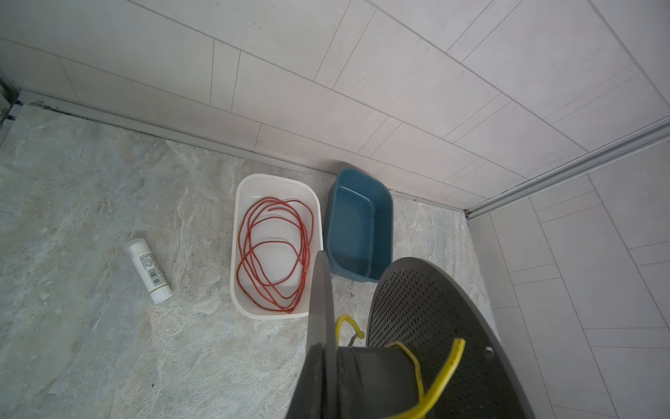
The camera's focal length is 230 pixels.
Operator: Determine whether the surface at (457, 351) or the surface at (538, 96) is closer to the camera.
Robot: The closer one is the surface at (457, 351).
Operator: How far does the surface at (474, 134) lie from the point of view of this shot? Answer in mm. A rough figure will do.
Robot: The surface at (474, 134) sits about 542 mm away.
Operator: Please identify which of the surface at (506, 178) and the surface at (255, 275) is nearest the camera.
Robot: The surface at (255, 275), I think.
